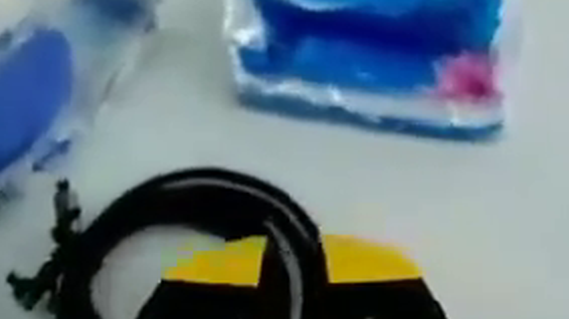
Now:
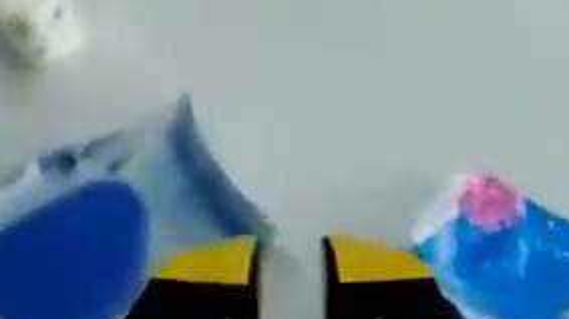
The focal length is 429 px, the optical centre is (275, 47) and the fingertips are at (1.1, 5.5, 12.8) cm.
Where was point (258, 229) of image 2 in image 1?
[151, 4]
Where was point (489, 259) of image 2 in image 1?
out of view
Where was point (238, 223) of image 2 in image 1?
[134, 10]
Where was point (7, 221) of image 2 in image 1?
out of view
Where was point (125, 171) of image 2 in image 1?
[51, 22]
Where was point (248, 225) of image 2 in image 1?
[140, 5]
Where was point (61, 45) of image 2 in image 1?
out of view
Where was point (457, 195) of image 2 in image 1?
out of view
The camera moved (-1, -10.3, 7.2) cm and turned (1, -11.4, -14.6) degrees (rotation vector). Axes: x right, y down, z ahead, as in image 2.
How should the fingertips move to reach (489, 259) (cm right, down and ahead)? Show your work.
Same point in image 1: out of view, so can't triangulate
Depth by eye ≈ 14.7 cm
Right of the camera ≈ 8.9 cm
Down from the camera ≈ 8.9 cm
Offset = (right, down, depth) - fingertips = (8.9, 8.9, 14.7) - (1.1, 5.5, 12.8) = (7.8, 3.4, 1.9) cm
Between the fingers? no
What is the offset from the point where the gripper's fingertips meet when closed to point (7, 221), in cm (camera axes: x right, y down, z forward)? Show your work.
Same point in image 1: out of view, so can't triangulate
Depth by eye ≈ 18.4 cm
Right of the camera ≈ -14.6 cm
Down from the camera ≈ 9.4 cm
Offset = (right, down, depth) - fingertips = (-14.6, 9.4, 18.4) - (1.1, 5.5, 12.8) = (-15.7, 3.9, 5.6) cm
Between the fingers? no
